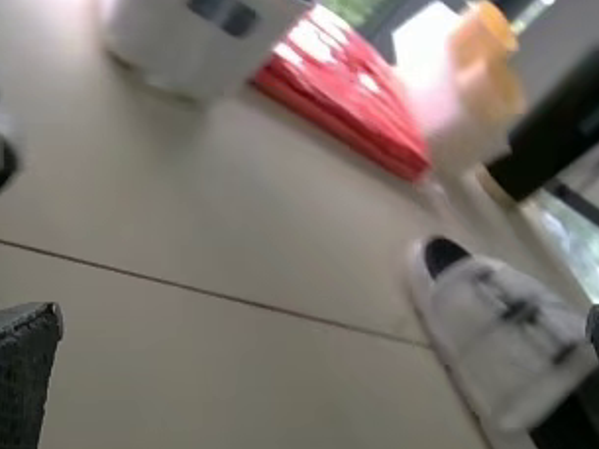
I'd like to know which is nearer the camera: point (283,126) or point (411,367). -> Point (411,367)
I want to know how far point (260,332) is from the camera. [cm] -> 32.6 cm
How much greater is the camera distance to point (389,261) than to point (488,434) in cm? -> 9.9 cm
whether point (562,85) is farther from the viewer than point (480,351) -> Yes
